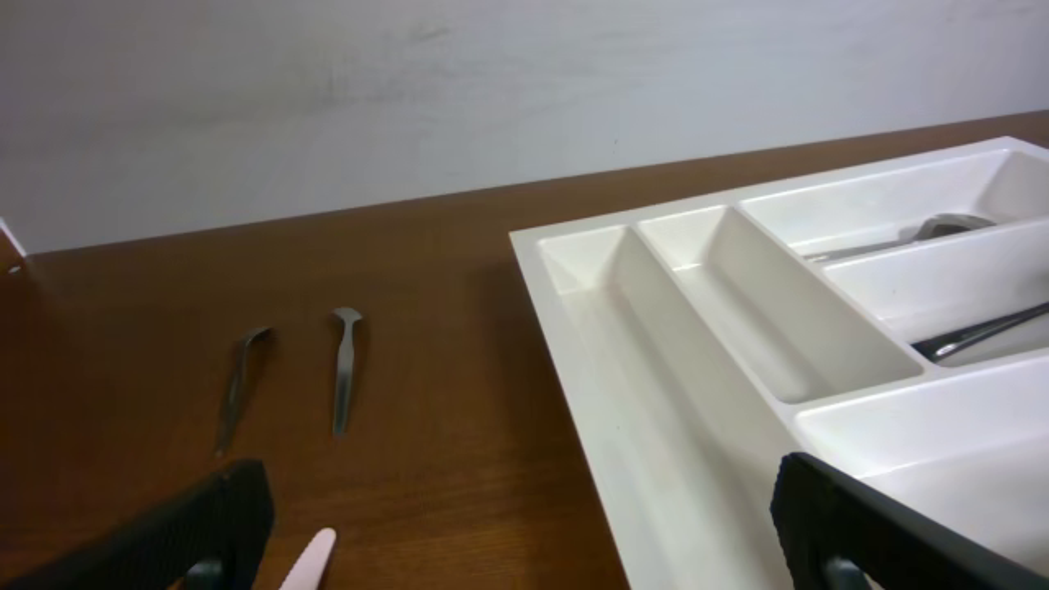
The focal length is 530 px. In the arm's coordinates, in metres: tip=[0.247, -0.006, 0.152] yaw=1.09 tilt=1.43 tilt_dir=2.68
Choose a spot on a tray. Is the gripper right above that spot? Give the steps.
Tray: pixel (738, 359)
Going straight down, the gripper lands: below the picture
Offset right in the picture ≈ 0.097 m
Offset up in the picture ≈ 0.147 m
Picture right, in the arm's axes = (cos(yaw), sin(yaw)) = (cos(1.09), sin(1.09)) = (0.462, 0.887)
Picture up, in the arm's axes = (-sin(yaw), cos(yaw)) = (-0.887, 0.462)
Move = offset right × picture right + offset up × picture up = 0.097 × (0.462, 0.887) + 0.147 × (-0.887, 0.462) = (-0.086, 0.154) m
New position = tip + move = (0.247, -0.006) + (-0.086, 0.154) = (0.161, 0.148) m
Distance to move = √((-0.086)² + 0.154²) = 0.176 m
Lined up (within 0.02 m)? 0.176 ≥ 0.02, so no
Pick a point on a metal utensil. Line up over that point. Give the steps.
Metal utensil: pixel (231, 402)
Going straight down, the gripper lands: below the picture
Offset right in the picture ≈ -0.218 m
Offset up in the picture ≈ 0.195 m
Picture right, in the arm's axes = (cos(yaw), sin(yaw)) = (cos(1.09), sin(1.09)) = (0.462, 0.887)
Picture up, in the arm's axes = (-sin(yaw), cos(yaw)) = (-0.887, 0.462)
Move = offset right × picture right + offset up × picture up = -0.218 × (0.462, 0.887) + 0.195 × (-0.887, 0.462) = (-0.274, -0.103) m
New position = tip + move = (0.247, -0.006) + (-0.274, -0.103) = (-0.027, -0.109) m
Distance to move = √((-0.274)² + (-0.103)²) = 0.293 m
Lined up to begin with (within 0.02 m)? 0.293 ≥ 0.02, so no
